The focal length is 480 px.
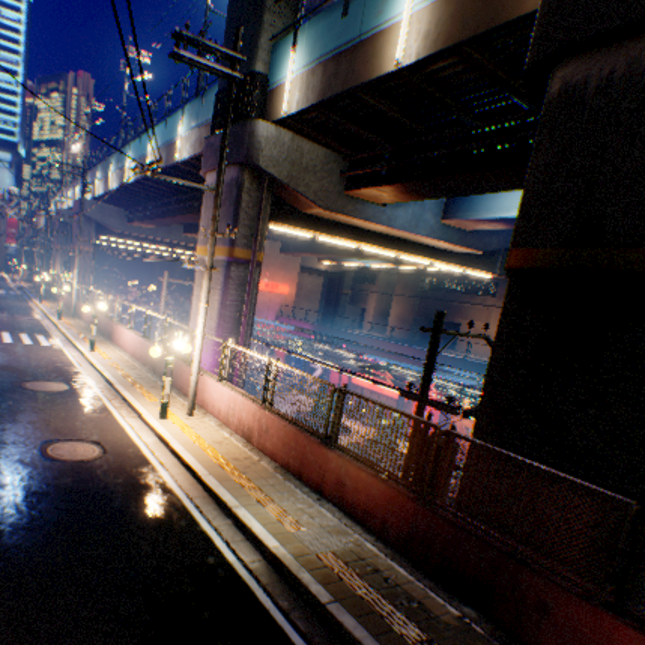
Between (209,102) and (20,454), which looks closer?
(20,454)

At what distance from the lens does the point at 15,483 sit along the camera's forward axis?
303 inches

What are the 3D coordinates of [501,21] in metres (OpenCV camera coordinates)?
(3.25, -5.55, 10.34)

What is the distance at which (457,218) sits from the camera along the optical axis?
21.8 metres

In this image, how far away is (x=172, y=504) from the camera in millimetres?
8111

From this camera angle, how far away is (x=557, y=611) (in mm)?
5636

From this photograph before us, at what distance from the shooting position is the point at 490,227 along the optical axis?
2239 cm

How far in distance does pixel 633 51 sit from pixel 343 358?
3581 centimetres

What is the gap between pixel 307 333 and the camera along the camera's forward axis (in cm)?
3810

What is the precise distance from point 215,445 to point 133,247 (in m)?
54.6

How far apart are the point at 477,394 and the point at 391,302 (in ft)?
161

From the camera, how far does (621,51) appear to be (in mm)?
7752

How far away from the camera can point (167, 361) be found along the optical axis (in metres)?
12.2

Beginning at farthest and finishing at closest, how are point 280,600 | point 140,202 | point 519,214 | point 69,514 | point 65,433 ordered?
point 140,202 > point 65,433 > point 519,214 > point 69,514 > point 280,600

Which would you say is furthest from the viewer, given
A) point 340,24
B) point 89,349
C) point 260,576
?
point 89,349

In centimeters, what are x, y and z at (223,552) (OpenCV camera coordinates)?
(-153, 356, 691)

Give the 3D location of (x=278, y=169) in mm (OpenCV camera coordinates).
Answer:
(-1628, -5202, 17401)

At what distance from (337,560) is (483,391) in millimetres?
3883

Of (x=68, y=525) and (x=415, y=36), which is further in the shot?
(x=415, y=36)

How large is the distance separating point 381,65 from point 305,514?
35.6 feet

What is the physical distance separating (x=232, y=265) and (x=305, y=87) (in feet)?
19.6

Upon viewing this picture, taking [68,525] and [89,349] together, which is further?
[89,349]

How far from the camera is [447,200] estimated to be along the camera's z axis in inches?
880
